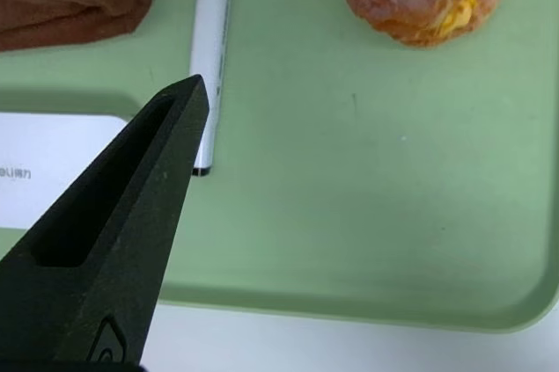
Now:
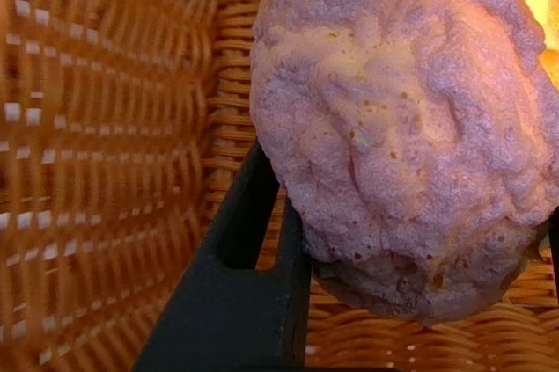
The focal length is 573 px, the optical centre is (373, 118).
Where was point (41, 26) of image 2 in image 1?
out of view
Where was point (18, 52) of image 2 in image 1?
out of view
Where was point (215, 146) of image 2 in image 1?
out of view
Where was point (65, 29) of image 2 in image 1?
out of view
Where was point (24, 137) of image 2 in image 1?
out of view
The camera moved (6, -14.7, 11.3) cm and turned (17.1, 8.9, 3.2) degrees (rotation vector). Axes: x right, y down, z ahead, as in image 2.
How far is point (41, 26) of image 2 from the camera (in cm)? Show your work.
In image 1: out of view, so can't triangulate
Depth ≈ 14.1 cm
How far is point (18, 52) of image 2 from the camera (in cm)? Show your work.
In image 1: out of view, so can't triangulate
Depth ≈ 13.5 cm
